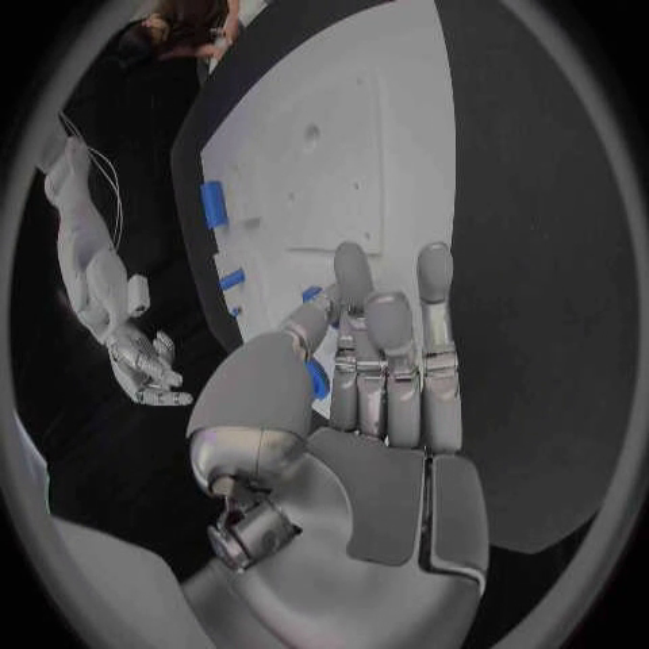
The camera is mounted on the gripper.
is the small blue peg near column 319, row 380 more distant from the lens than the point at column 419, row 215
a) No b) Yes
b

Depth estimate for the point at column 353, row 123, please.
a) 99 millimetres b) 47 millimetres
a

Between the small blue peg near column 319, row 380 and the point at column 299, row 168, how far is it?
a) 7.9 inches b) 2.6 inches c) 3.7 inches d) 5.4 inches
a

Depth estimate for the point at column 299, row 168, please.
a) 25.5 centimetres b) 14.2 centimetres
b

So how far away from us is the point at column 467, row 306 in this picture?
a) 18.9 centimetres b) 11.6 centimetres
b

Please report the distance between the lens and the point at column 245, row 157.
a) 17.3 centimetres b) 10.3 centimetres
a

